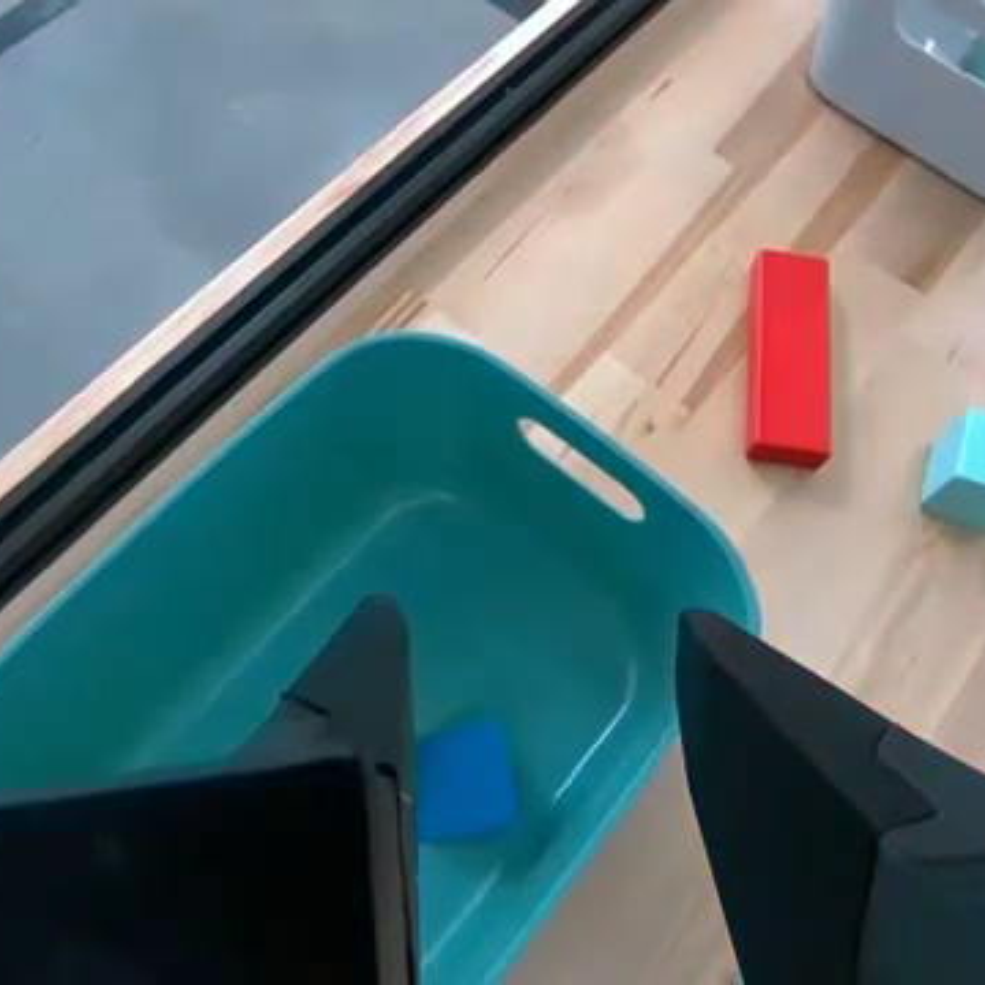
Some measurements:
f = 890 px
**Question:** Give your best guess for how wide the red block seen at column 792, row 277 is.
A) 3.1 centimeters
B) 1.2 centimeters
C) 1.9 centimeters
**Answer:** A) 3.1 centimeters

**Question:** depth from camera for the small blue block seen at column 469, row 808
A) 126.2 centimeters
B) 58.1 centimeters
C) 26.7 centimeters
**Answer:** C) 26.7 centimeters

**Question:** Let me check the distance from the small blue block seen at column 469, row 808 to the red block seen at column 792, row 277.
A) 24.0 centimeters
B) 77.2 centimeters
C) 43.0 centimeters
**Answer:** A) 24.0 centimeters

